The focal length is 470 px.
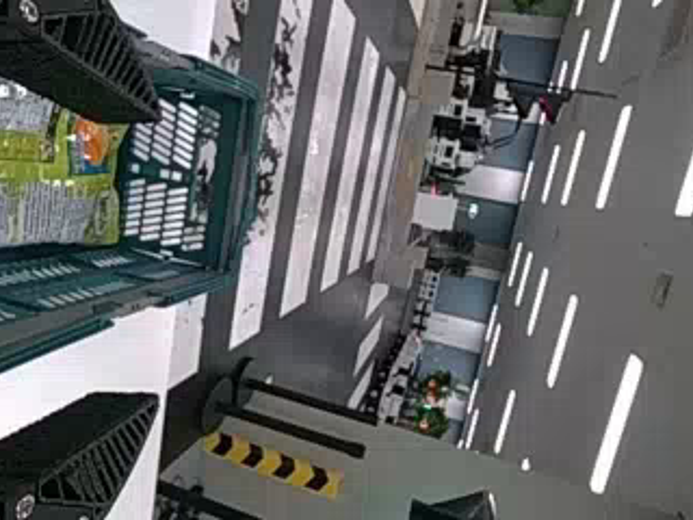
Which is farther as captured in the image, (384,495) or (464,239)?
(464,239)

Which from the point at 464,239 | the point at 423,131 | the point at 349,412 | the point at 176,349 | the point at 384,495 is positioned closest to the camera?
the point at 176,349

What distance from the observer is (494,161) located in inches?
573.99

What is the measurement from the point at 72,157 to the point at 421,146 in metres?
7.483

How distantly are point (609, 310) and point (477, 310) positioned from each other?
10.517m

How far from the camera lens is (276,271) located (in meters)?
3.119

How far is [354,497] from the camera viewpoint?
8.124 ft

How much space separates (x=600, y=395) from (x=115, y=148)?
497.6cm

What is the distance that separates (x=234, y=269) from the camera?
1.635 feet

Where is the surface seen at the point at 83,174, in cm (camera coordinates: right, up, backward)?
(-23.5, 7.6, -41.1)

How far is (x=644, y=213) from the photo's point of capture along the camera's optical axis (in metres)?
4.471

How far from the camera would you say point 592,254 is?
5825mm

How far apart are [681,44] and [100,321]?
227.68 inches

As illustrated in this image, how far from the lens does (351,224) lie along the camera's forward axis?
4.851 meters

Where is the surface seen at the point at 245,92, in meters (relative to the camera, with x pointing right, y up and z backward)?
(-0.095, 0.158, -0.437)

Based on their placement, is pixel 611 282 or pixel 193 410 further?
pixel 611 282

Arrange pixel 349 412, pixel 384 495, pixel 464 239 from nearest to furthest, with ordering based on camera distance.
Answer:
1. pixel 384 495
2. pixel 349 412
3. pixel 464 239

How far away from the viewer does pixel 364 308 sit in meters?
6.794

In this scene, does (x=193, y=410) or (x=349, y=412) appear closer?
(x=193, y=410)

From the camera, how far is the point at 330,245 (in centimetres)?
424.6

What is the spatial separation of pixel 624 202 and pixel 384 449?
3959mm

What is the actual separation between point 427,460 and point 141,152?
2.785 m

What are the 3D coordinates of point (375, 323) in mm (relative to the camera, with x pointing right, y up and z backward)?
(507, -1121, -8276)
